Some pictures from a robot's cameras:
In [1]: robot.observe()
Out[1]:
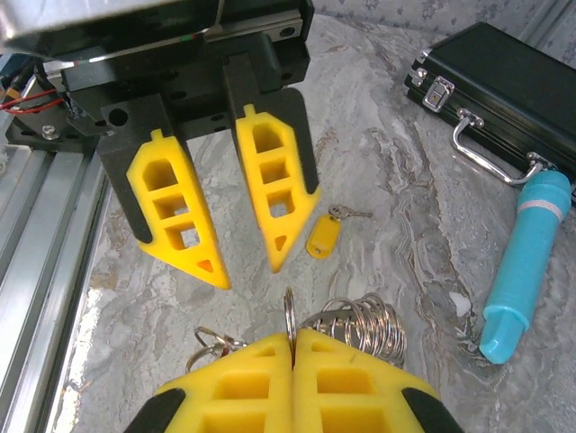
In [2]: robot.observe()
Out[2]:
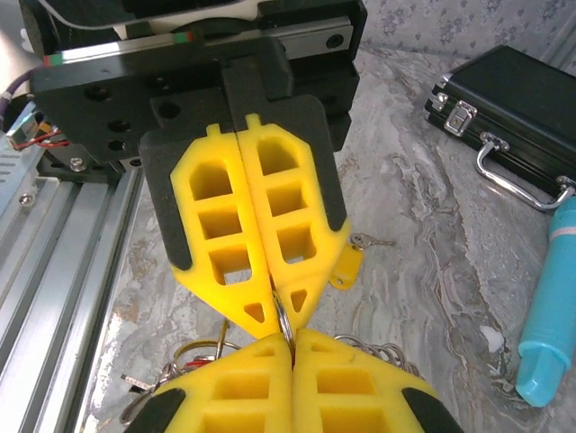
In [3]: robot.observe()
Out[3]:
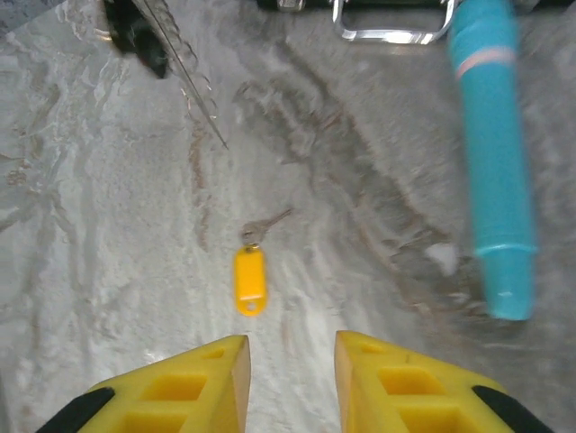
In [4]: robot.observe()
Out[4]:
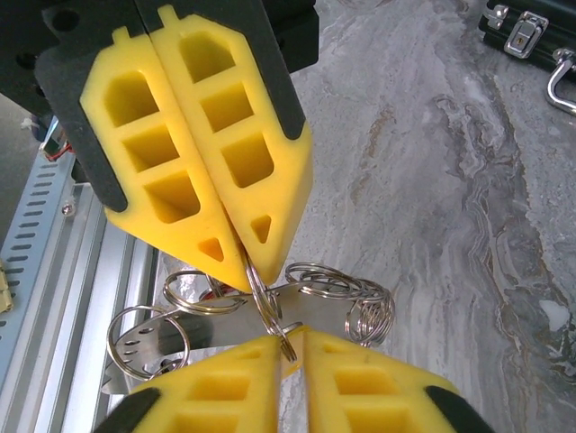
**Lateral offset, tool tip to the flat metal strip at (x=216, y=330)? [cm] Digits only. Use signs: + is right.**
-2.8

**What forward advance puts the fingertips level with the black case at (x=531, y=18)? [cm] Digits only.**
31.4

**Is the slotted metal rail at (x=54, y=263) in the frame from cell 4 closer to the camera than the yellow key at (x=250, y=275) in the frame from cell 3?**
no

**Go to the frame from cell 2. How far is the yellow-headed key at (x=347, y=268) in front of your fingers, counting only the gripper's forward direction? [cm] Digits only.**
18.0

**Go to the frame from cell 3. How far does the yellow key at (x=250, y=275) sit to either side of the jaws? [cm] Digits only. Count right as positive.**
-2.7

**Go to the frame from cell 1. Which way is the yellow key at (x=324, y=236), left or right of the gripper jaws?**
right

